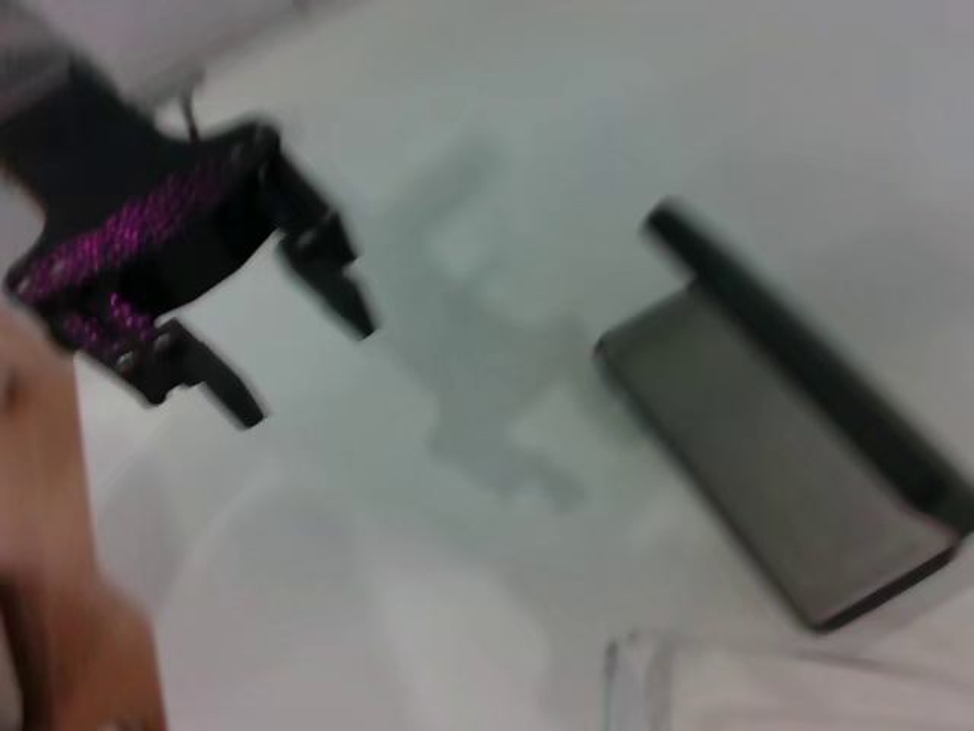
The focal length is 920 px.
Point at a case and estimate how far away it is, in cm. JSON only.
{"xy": [792, 474], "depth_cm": 38.2}
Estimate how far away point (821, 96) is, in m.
0.491
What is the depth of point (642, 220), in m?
0.481
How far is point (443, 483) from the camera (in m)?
0.430
